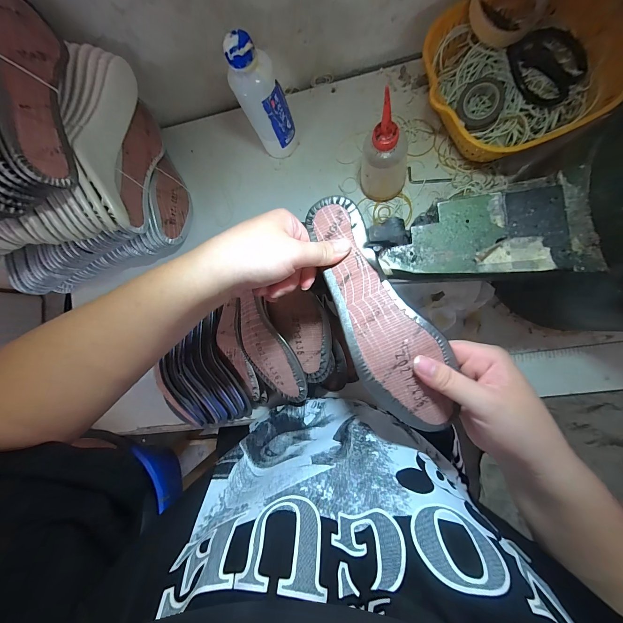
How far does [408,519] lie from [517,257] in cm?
22.2

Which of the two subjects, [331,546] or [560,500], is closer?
[331,546]

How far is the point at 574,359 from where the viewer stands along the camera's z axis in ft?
1.302

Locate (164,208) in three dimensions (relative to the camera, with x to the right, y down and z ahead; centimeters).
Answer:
(-22.2, -15.6, 43.5)

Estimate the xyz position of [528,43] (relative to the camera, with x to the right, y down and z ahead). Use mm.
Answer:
(263, -325, 349)

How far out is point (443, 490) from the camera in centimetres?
23.1

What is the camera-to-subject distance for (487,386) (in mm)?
222

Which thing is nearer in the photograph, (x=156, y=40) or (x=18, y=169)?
(x=18, y=169)

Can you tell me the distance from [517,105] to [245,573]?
54.2cm

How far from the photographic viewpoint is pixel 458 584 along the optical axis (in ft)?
0.540

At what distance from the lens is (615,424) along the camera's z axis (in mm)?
977

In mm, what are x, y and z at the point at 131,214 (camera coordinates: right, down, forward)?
(-246, -132, 392)

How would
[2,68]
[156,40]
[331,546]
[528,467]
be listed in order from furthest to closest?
1. [156,40]
2. [2,68]
3. [528,467]
4. [331,546]

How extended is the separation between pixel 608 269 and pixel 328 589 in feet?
1.019

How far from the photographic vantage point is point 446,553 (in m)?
0.177

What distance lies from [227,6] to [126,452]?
664 mm

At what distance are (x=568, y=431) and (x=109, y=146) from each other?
4.883 ft

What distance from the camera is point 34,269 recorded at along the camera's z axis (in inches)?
16.15

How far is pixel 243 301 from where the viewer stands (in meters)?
0.388

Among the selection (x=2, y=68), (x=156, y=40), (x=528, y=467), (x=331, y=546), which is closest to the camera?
(x=331, y=546)

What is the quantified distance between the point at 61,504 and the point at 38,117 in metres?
0.323

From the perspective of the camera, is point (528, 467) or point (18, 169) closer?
point (528, 467)

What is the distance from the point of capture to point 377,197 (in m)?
0.433
